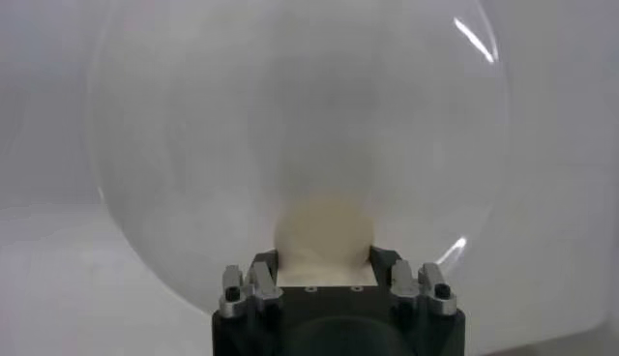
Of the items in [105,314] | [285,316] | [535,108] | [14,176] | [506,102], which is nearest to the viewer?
[285,316]

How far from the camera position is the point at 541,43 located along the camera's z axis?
0.945ft

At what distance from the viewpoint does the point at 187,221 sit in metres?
0.234

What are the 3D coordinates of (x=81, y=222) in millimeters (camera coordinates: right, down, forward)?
(-163, 27, 223)

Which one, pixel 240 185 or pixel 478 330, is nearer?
pixel 240 185

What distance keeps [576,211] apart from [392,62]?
25.6 cm

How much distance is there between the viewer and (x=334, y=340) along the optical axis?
0.127 meters

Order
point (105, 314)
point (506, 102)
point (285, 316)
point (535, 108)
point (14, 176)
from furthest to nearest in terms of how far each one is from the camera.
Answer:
point (535, 108) → point (506, 102) → point (105, 314) → point (14, 176) → point (285, 316)

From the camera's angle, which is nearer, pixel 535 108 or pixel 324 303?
pixel 324 303

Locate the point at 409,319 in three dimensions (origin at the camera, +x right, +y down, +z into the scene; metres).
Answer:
(0.045, 0.062, 0.145)

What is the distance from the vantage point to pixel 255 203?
0.247 m

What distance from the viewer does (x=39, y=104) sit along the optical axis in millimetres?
208

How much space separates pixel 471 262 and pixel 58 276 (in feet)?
1.123

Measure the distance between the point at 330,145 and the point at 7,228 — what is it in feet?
0.763

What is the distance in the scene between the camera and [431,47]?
0.253 m

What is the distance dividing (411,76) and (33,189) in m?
0.288

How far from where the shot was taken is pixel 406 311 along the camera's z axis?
0.488ft

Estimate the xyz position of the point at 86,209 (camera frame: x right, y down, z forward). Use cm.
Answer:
(-15.9, 1.8, 22.3)

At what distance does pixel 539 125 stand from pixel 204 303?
33.7 centimetres

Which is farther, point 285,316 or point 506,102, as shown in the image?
point 506,102

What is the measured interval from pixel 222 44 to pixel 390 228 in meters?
0.196

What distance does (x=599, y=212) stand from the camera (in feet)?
1.097

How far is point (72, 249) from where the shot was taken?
0.737ft
